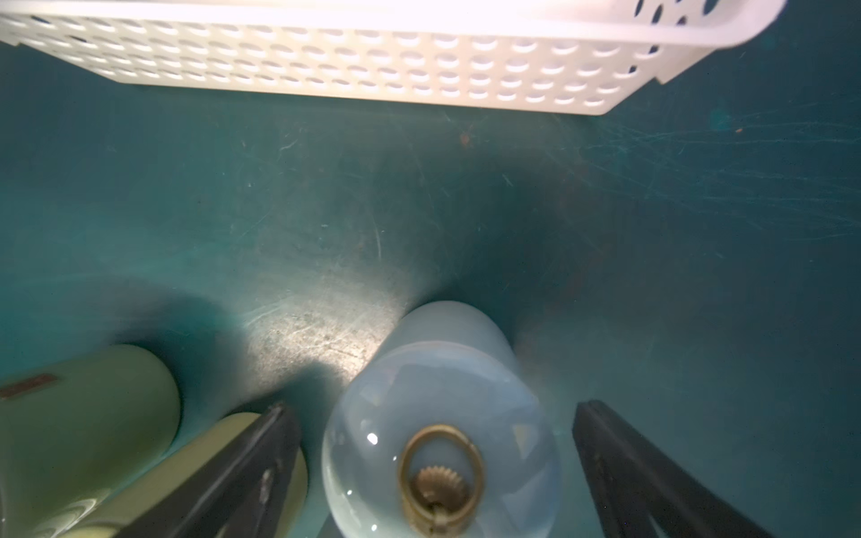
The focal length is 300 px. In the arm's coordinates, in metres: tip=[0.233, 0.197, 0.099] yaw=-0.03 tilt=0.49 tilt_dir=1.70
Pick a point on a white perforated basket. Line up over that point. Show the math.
White perforated basket: pixel (548, 54)
Going straight down, the gripper lands at: (431, 430)
Error right in the image: about 0.045 m
Error up in the image: about 0.131 m
Image right, in the arm's axes = (cos(yaw), sin(yaw)) = (cos(-0.03), sin(-0.03)) = (1.000, -0.030)
Image up, in the arm's axes = (-sin(yaw), cos(yaw)) = (0.030, 1.000)
Move = error right * image right + error up * image up = 0.045 * (1.000, -0.030) + 0.131 * (0.030, 1.000) = (0.049, 0.130) m
New position = tip + move = (0.233, 0.197) + (0.049, 0.130) = (0.282, 0.327) m
Length of the move = sqrt(0.049^2 + 0.130^2) = 0.139 m
Lined up already (within 0.02 m)? 0.139 >= 0.02, so no
